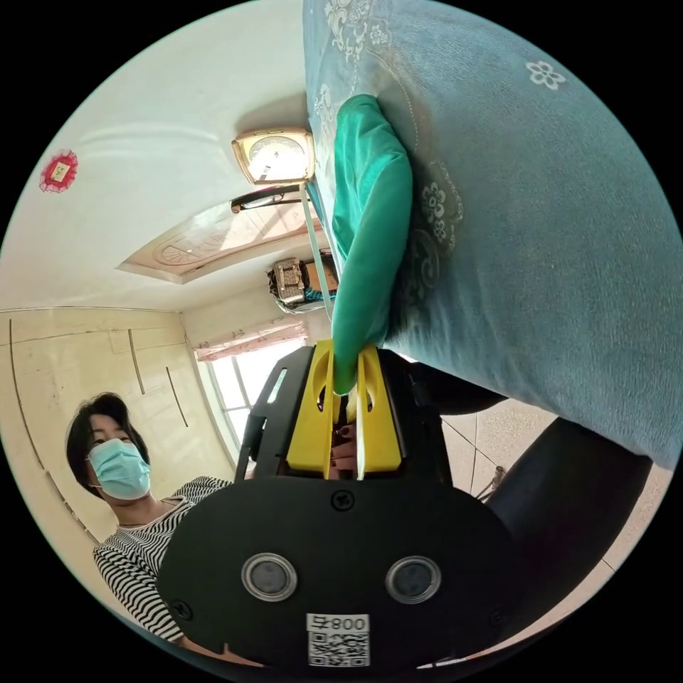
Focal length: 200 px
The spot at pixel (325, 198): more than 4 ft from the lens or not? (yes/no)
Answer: no
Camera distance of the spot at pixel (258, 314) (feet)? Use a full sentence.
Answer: The camera depth at the spot at pixel (258, 314) is 9.7 ft.
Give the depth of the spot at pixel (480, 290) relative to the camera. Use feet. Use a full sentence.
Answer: The spot at pixel (480, 290) sits 0.4 ft from the camera.
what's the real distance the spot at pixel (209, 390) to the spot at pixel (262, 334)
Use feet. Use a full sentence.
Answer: The distance separating the spot at pixel (209, 390) and the spot at pixel (262, 334) is roughly 5.4 ft.
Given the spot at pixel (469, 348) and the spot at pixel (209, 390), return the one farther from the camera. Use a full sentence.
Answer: Looking at the spot at pixel (469, 348) and the spot at pixel (209, 390), the one further back is the spot at pixel (209, 390).
